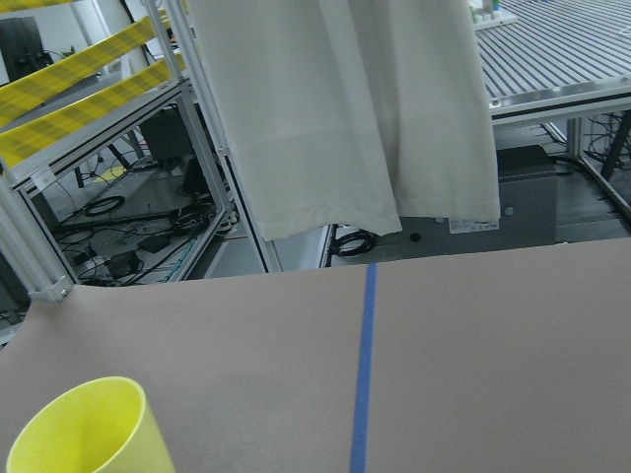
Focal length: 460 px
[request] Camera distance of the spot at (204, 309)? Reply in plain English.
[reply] Depth: 19.4in.
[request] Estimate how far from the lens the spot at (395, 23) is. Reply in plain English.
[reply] It's about 33.6in away.
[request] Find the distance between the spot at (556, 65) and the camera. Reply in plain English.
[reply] 38.9in from the camera.
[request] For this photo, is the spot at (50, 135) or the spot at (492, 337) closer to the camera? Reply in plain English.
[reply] Pretty sure it's the spot at (492, 337).
